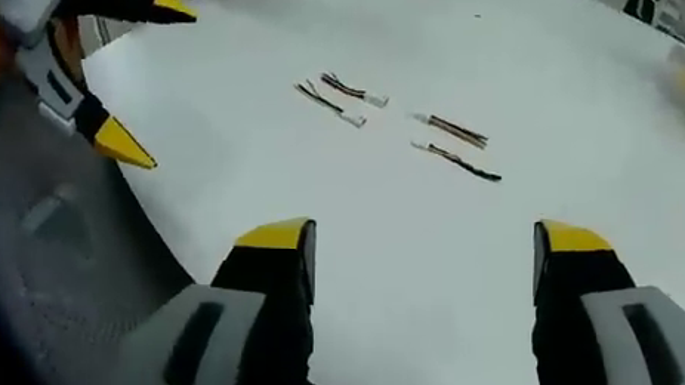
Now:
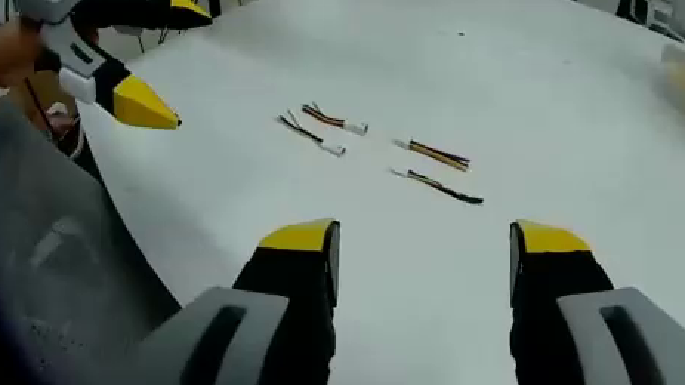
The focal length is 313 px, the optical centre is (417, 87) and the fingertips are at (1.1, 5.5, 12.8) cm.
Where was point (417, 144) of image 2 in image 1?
[437, 119]
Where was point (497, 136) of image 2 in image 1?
[513, 118]
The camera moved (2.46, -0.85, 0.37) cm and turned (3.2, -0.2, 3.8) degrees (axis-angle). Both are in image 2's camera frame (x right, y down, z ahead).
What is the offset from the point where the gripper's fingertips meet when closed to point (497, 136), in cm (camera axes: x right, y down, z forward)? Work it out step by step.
Same point in image 1: (513, 118)
Lens distortion: small
Without the rotation = (513, 118) rotated by (-3.2, 0.2, -3.8) degrees = (517, 129)
Parallax in x = 517 - 497 = 20 px
Pixels from centre = 517 - 417 = 100 px
Depth = (focal length * move right - pixels from centre * move ahead) / parallax = (313 * 2.46 - 100 * 0.37) / 20 = (769.98 - 37) / 20 = 732.98 / 20 = 36.6 cm
Right of the camera ≈ 9.7 cm
Down from the camera ≈ 6.0 cm
Offset = (right, down, depth) - fingertips = (9.7, 6.0, 36.6) - (1.1, 5.5, 12.8) = (8.6, 0.5, 23.8) cm
Between the fingers? no
